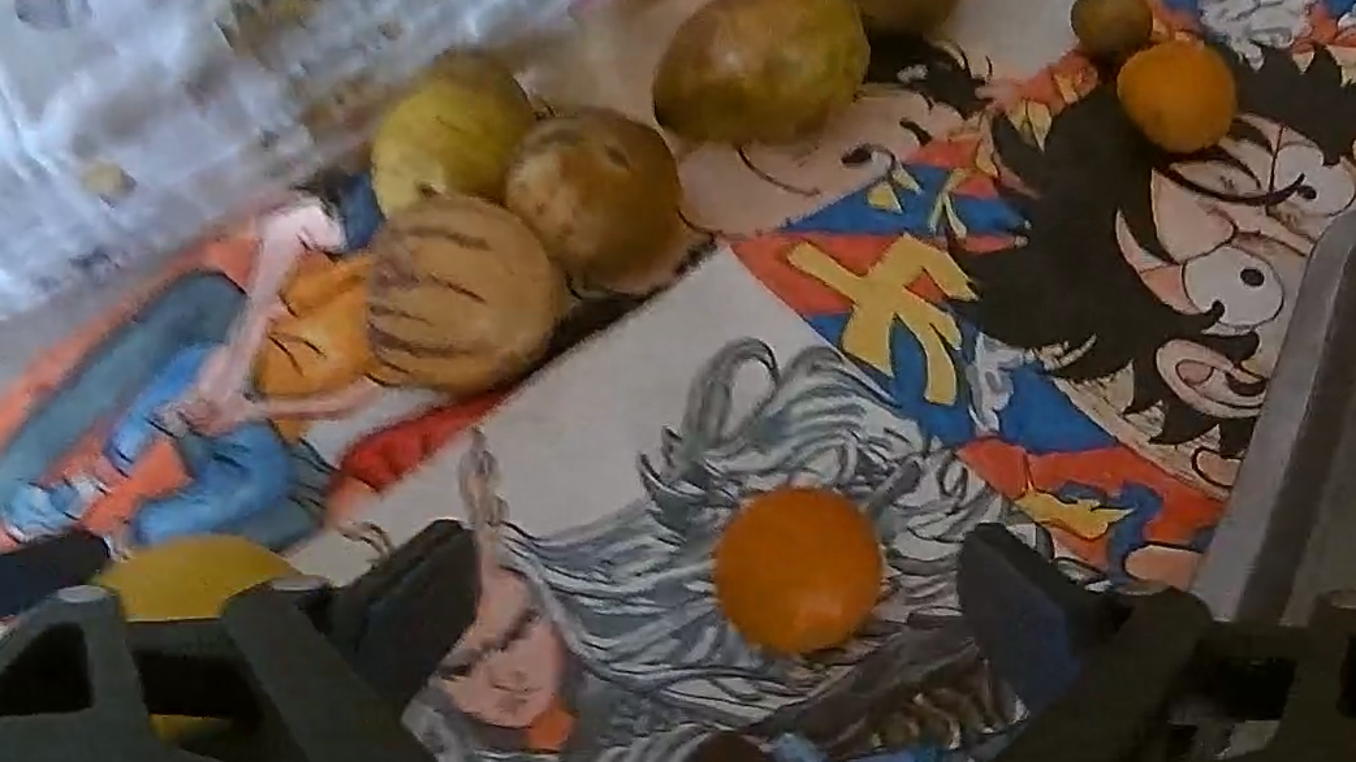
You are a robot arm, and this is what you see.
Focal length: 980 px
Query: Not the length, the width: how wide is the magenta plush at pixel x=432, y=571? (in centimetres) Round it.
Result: No magenta plush visible
